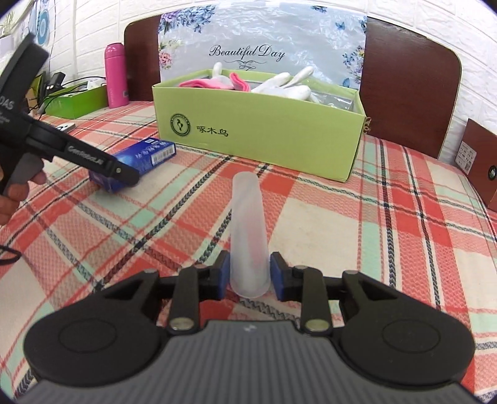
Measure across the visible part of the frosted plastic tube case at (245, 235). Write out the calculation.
True span ≈ 2.4 cm
Edges: (230, 235), (267, 235)
Span in pixels = 267 - 230 = 37 px
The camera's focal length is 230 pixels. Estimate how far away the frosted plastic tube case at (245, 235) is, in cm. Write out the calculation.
Distance from the camera = focal length · true span / span in pixels = 230 · 2.4 / 37 = 14.9 cm
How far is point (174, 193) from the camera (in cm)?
22.9
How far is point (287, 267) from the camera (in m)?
0.105
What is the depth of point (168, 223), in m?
0.194
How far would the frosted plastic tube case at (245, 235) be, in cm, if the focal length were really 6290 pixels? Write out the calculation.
Distance from the camera = focal length · true span / span in pixels = 6290 · 2.4 / 37 = 408.0 cm
